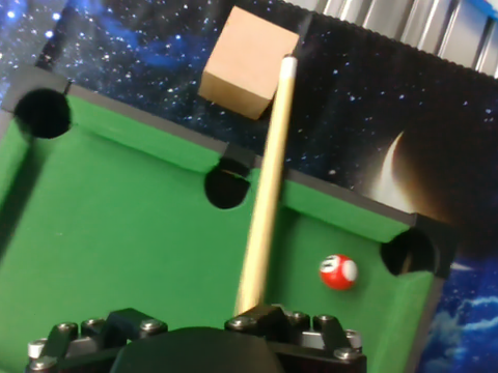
> If the pool ball were tagged 'large' and the wooden block at x=255, y=42 tagged 'small', would the tags be wrong?
[1] yes [2] no
[1] yes
> If you crop this photo from the bottom edge upward, is the wooden block at x=255, y=42 the last of the two to be cut away, compared with the pool ball?
[1] yes [2] no
[1] yes
> To approach the pool ball from the side facing the cue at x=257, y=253, do I come in from the left or right, in the camera view?
[1] right [2] left
[2] left
> With a single light equally far from each, which of the pool ball or the wooden block at x=255, y=42 would shade a bigger patch of the surface behind it?
[1] the wooden block [2] the pool ball
[1] the wooden block
> If a cloth were dragged sideways across the view toward the right, which would be the final one it met, the wooden block at x=255, y=42 or the pool ball?
[1] the pool ball [2] the wooden block
[1] the pool ball
> In a Cartesian frame with y pointing up over the image, would subtracting the y of the wooden block at x=255, y=42 from the y of the pool ball give a negative or positive number?
[1] positive [2] negative
[2] negative
